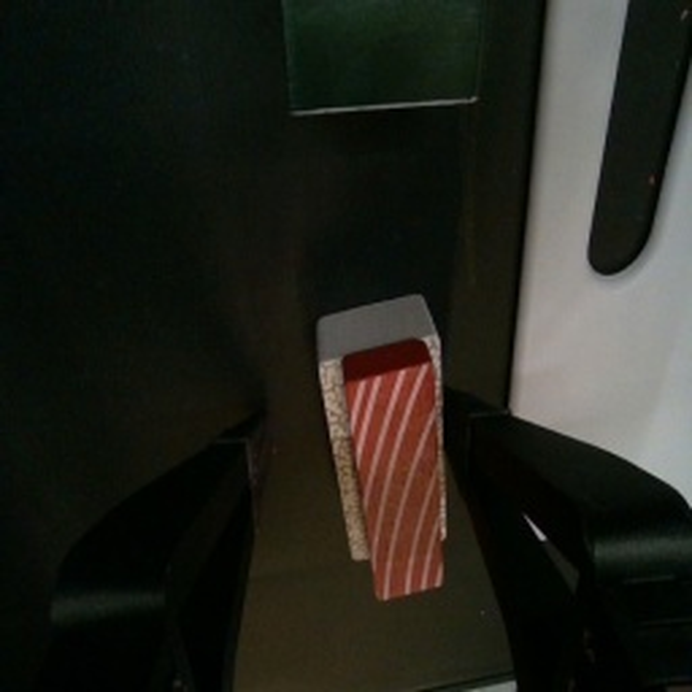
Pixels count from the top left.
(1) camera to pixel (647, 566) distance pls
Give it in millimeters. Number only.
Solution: 72
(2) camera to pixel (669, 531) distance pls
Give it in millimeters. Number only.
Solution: 72
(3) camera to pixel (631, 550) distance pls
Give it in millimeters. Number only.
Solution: 72
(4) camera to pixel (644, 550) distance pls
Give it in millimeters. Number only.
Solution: 72
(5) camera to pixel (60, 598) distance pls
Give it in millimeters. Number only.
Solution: 69
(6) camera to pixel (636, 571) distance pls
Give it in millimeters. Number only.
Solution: 72
